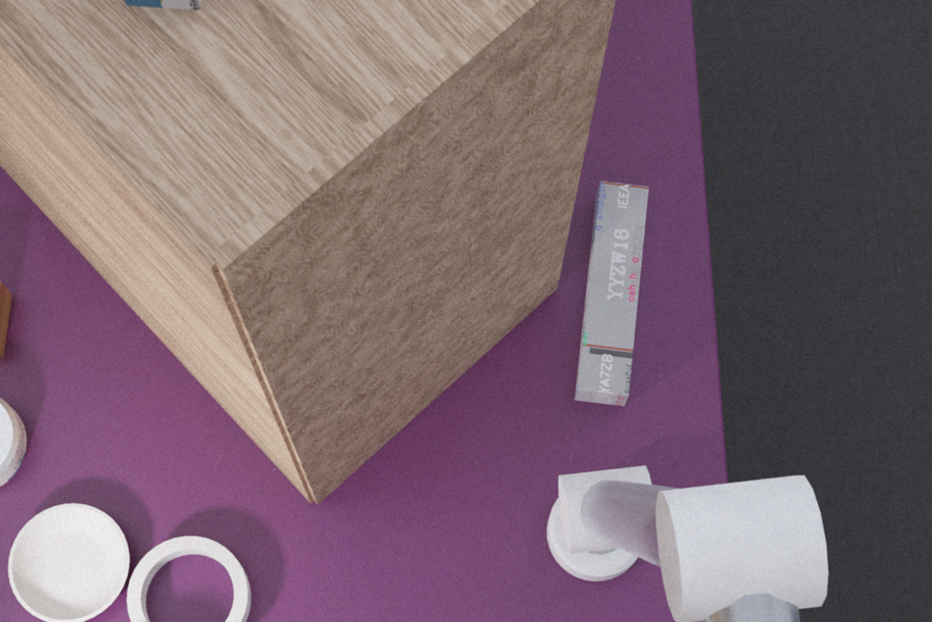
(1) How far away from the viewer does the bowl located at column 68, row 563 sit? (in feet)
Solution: roughly 4.5 ft
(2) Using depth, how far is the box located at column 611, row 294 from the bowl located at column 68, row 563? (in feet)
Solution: roughly 1.7 ft
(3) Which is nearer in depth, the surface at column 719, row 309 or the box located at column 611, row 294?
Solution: the box located at column 611, row 294
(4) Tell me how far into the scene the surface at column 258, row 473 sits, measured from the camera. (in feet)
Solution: roughly 4.6 ft
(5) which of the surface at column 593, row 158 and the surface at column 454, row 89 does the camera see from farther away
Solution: the surface at column 593, row 158
